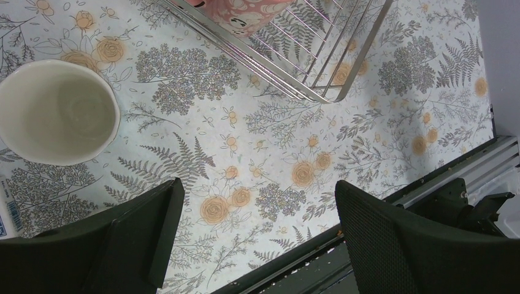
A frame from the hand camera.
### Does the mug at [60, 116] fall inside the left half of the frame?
Yes

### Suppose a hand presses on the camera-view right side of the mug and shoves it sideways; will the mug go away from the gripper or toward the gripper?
Away from the gripper

